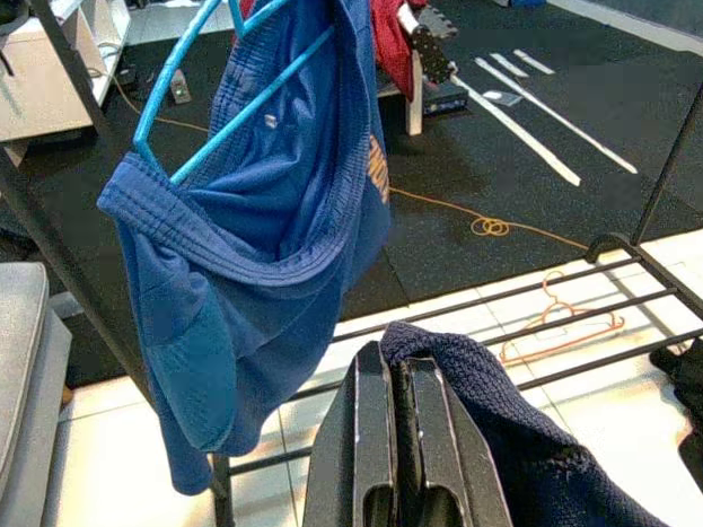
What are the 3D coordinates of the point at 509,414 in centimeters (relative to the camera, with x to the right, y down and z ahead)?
(3.1, 3.0, 9.0)

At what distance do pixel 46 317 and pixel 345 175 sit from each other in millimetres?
757

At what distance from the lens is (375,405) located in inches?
3.12

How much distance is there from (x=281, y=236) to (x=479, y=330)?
31.82 inches

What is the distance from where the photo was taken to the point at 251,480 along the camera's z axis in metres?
0.846

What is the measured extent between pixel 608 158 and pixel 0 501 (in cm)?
172.8

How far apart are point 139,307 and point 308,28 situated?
214mm

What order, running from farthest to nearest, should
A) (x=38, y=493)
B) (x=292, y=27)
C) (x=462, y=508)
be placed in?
(x=38, y=493) > (x=292, y=27) > (x=462, y=508)

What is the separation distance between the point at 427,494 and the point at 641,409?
102.7 centimetres

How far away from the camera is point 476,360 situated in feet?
0.324

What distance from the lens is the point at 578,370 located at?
2.778 feet

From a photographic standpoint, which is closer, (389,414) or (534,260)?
(389,414)

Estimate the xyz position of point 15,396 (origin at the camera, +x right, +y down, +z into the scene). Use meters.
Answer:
(-0.488, 0.194, 0.670)

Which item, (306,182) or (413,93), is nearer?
(306,182)

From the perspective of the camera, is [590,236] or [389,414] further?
[590,236]

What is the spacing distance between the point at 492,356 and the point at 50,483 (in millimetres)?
1057

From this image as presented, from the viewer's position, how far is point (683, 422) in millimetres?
868

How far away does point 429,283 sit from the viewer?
115.1 centimetres

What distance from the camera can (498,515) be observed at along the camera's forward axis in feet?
0.203

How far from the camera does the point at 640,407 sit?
891 mm

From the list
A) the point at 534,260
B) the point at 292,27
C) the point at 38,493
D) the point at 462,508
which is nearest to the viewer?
the point at 462,508

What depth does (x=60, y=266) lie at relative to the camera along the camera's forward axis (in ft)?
1.071

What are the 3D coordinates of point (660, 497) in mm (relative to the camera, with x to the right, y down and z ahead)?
(529, 400, 777)
